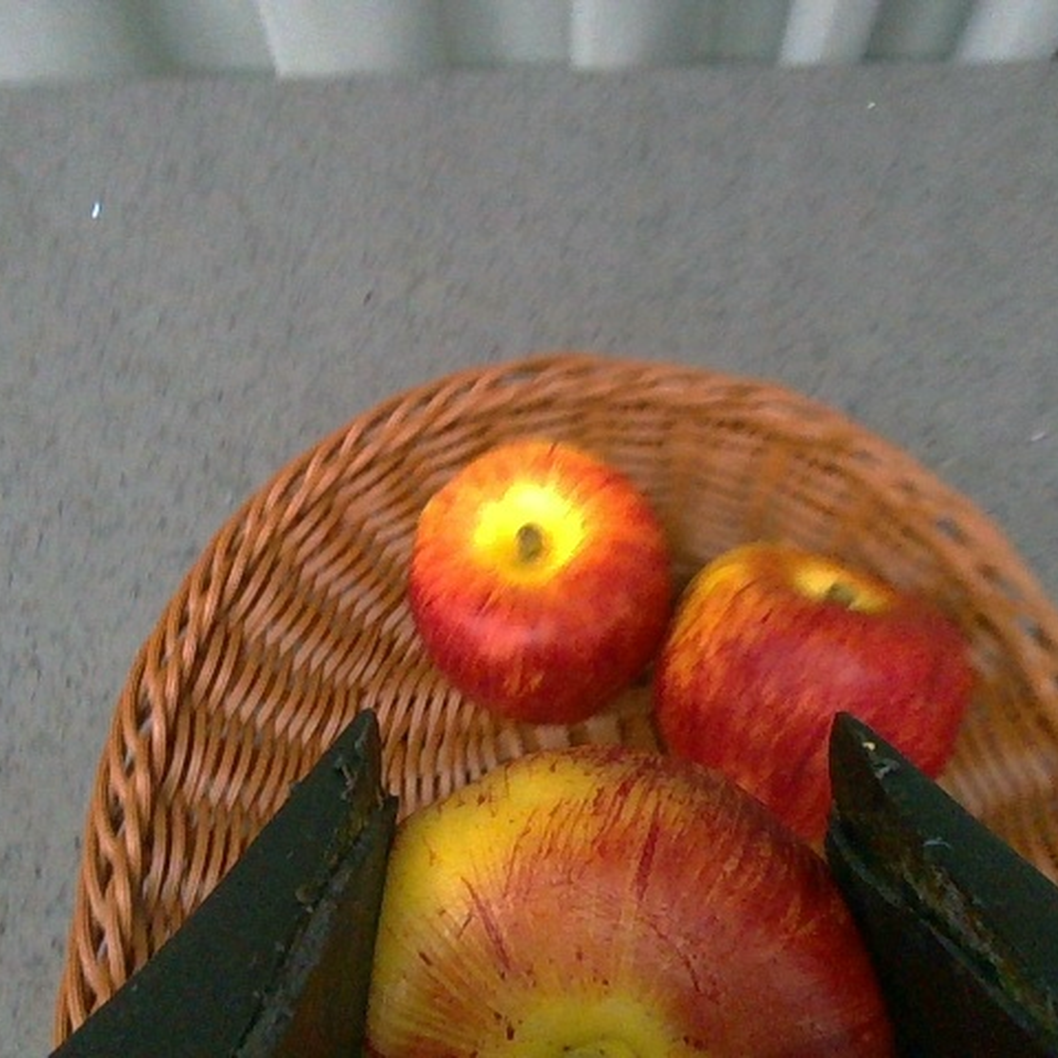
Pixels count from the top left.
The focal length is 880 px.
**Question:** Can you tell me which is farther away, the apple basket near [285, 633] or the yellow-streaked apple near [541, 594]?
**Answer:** I think the apple basket.

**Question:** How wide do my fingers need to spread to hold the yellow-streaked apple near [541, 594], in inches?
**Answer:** My estimate is 2.6 in.

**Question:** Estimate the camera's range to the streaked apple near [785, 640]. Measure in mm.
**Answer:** About 188 mm.

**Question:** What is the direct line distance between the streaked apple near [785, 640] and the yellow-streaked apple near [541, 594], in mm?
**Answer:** They're about 55 mm apart.

